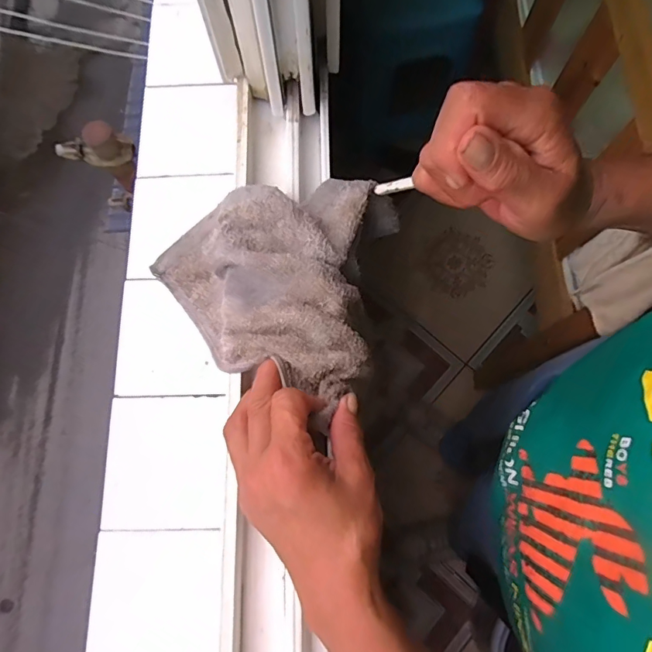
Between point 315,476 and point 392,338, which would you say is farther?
point 392,338

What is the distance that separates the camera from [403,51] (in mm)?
1136

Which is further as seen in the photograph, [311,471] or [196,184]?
[196,184]

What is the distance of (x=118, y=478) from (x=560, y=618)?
31.5cm

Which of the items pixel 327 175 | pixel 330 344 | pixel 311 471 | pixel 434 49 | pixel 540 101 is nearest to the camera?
pixel 540 101

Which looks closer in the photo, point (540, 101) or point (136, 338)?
point (540, 101)

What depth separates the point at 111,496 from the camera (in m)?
0.356

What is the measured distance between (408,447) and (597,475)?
1041 mm

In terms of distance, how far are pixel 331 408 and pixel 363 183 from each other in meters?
0.179

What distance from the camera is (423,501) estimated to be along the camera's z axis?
1.217 metres

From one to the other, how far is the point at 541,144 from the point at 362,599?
0.255 metres

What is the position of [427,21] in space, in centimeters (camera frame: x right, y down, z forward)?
(23.8, -71.3, 108.4)

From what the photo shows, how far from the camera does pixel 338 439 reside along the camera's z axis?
302mm

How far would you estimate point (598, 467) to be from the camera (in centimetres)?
25.6

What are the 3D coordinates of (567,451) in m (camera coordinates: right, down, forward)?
(0.151, 0.078, 0.290)

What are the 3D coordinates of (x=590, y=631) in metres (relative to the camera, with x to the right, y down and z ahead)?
(0.137, 0.158, 0.240)

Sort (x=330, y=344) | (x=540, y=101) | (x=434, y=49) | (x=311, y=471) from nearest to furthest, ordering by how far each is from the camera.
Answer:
(x=540, y=101)
(x=311, y=471)
(x=330, y=344)
(x=434, y=49)

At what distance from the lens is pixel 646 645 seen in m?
0.202

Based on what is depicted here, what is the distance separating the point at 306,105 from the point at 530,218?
23.7 cm

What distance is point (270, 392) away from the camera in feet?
1.000

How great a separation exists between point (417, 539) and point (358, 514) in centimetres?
100.7

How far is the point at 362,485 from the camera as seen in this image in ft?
0.907

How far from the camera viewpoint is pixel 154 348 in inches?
15.08
